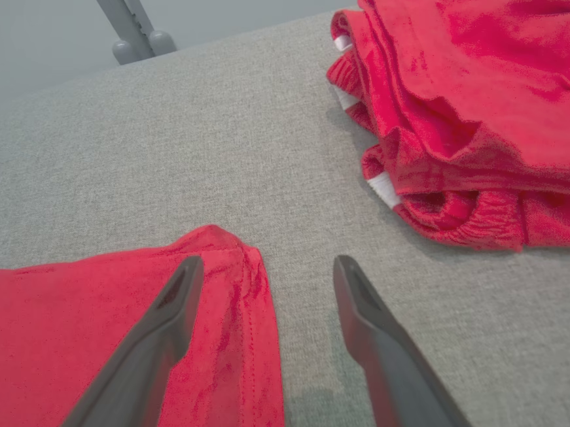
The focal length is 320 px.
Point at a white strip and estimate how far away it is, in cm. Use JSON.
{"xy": [379, 182], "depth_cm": 16.4}
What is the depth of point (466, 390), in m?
0.13
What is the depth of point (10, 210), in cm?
22.4
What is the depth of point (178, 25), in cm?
56.4
